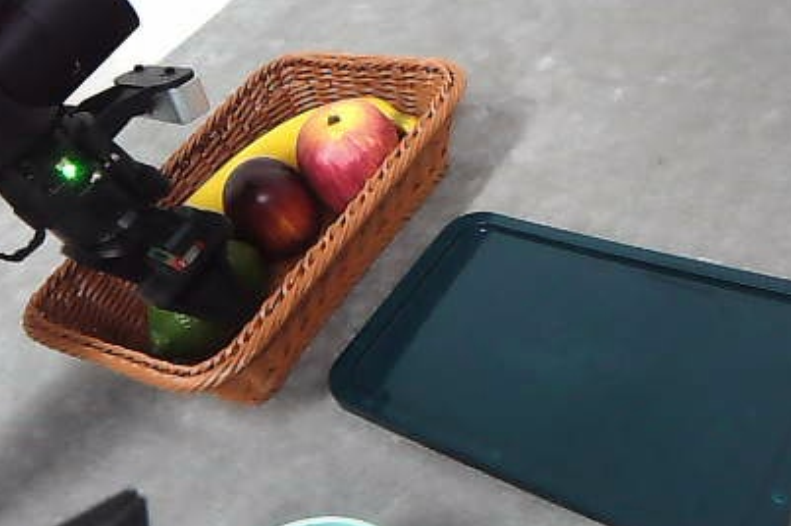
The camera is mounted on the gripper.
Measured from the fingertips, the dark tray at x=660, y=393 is 13.5 inches away.
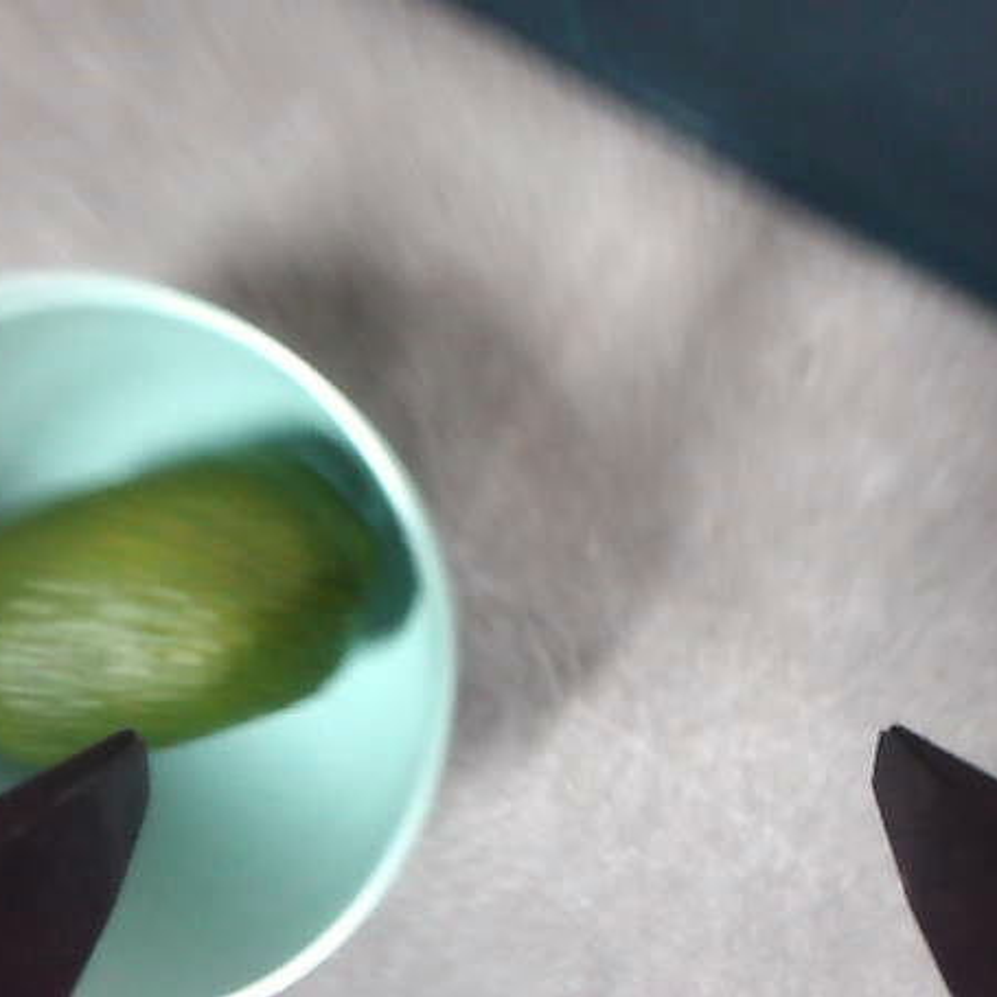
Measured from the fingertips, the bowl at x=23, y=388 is 4.5 inches away.
